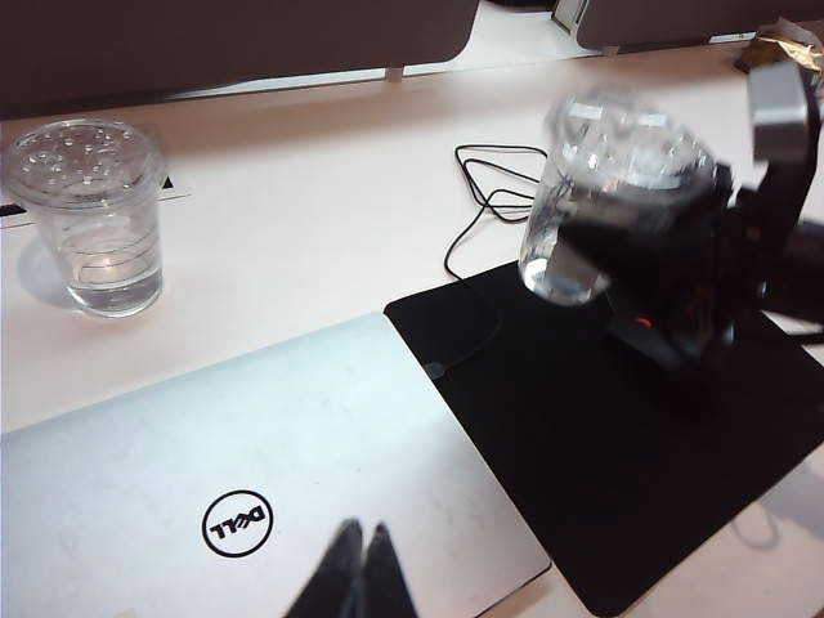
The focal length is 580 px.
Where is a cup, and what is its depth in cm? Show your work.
Pixel: (86, 177)
Opposite edges: (54, 122), (159, 294)
Size in the image = √((159 - 54)² + (294 - 122)²) = 202 px
Real size ≈ 13.9 cm
Depth = focal length · real size / size in the image = 580 · 13.9 / 202 = 39.9 cm
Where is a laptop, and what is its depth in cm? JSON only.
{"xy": [193, 495], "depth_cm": 35.7}
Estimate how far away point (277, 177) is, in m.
0.60
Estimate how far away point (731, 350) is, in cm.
55.8
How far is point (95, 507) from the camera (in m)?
0.34
